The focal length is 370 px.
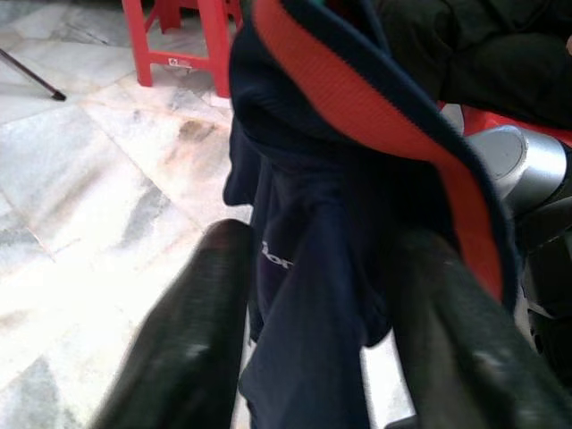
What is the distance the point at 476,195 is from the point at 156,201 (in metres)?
1.01

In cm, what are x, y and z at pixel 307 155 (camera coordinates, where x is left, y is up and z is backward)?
(-0.5, 1.6, -10.2)

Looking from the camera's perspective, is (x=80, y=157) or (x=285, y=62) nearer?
(x=285, y=62)

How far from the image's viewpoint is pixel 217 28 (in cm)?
107.5

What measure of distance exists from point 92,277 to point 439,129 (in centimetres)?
97.2

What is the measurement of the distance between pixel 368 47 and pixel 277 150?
47 mm

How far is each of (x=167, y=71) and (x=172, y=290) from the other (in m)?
1.36

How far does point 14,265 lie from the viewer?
872 mm

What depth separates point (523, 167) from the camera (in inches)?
11.67

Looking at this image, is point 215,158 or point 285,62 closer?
point 285,62

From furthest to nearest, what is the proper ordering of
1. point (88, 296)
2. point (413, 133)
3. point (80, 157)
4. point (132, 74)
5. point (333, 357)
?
1. point (132, 74)
2. point (80, 157)
3. point (88, 296)
4. point (333, 357)
5. point (413, 133)

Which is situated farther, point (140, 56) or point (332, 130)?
point (140, 56)

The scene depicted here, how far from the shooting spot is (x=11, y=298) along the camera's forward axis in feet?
2.73

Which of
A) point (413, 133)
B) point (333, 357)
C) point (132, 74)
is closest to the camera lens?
point (413, 133)

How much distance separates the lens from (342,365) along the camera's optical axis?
9.1cm

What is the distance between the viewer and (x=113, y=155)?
1062 mm

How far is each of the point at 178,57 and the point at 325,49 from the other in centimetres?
123.2

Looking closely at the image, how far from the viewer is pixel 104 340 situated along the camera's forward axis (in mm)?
808

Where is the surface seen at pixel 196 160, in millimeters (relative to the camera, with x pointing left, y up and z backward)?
(283, 162, -1087)

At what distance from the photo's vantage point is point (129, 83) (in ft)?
3.99

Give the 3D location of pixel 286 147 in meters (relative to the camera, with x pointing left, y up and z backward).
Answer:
(0.001, 0.019, -0.102)

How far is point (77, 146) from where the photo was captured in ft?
3.48

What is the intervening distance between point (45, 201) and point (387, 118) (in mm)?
1122
